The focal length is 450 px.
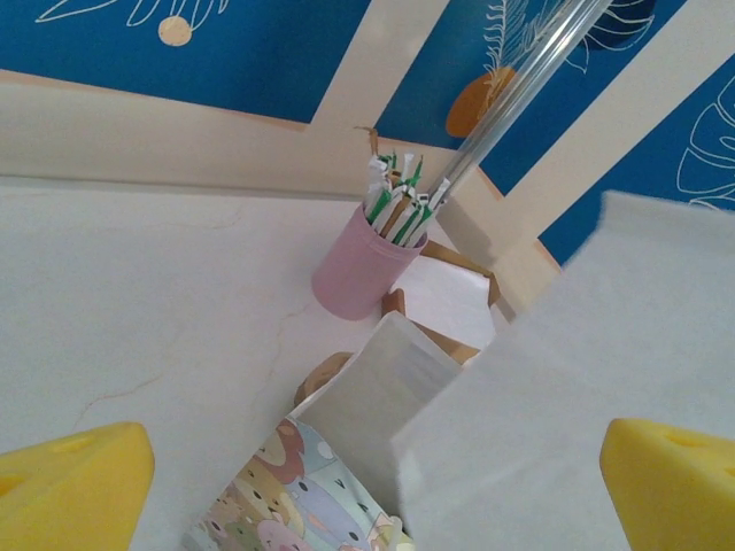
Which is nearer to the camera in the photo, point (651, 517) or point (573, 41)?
point (651, 517)

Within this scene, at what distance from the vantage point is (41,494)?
0.214 feet

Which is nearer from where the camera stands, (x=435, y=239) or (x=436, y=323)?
(x=436, y=323)

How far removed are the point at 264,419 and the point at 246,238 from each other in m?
0.280

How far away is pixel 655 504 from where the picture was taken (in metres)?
0.078

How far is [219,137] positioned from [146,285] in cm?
25.0

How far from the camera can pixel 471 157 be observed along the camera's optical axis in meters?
0.965

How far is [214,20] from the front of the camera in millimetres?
524

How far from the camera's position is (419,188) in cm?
101.9

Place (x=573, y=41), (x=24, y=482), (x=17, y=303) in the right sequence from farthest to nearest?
(x=573, y=41)
(x=17, y=303)
(x=24, y=482)

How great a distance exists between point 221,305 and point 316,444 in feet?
1.265

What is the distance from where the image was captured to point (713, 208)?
26.42 inches

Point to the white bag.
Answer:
(597, 379)

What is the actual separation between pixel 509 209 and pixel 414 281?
314 mm

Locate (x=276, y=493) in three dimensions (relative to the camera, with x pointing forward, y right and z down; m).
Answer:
(0.259, -0.053, 0.126)

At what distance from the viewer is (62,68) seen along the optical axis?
19.31 inches

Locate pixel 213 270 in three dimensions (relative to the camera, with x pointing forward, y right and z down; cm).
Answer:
(60.0, -20.6, -0.6)

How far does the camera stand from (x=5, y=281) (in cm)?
45.7
